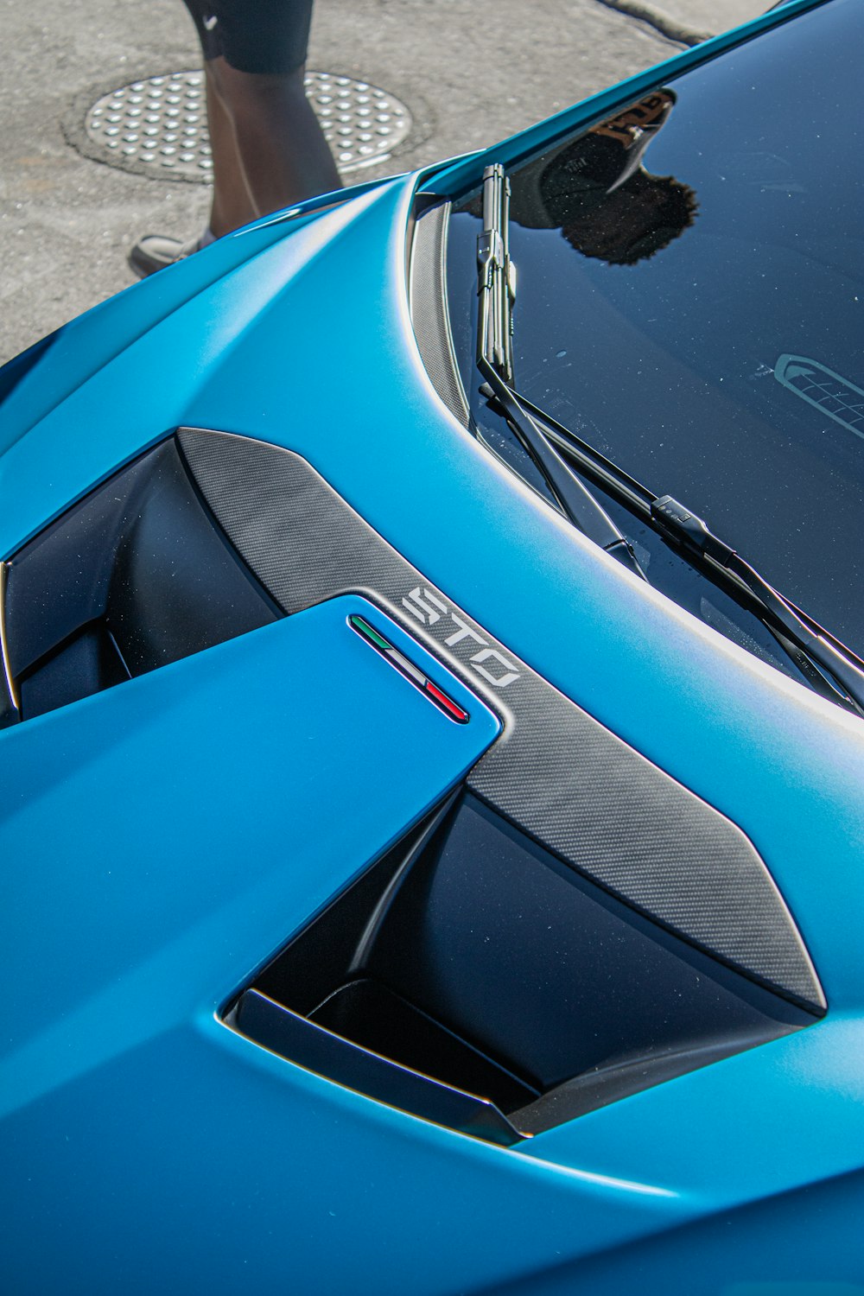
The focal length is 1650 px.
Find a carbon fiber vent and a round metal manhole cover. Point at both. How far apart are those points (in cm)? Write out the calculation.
Carbon fiber vent: pixel (542, 726), depth ≈ 152.8 cm
Round metal manhole cover: pixel (183, 135), depth ≈ 351.6 cm
Gap across the image ≈ 132.9 cm
Depth gap = 351.6 - 152.8 = 198.8 cm
Straight-line distance = √(gap across the image² + depth gap²) = √(132.9² + 198.8²) = 239.1 cm
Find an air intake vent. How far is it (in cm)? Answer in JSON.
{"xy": [498, 987], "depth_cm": 147.7}
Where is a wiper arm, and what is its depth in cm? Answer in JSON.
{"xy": [500, 373], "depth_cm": 177.8}
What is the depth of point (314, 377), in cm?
180.6
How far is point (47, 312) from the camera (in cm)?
296.0
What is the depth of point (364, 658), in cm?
157.6
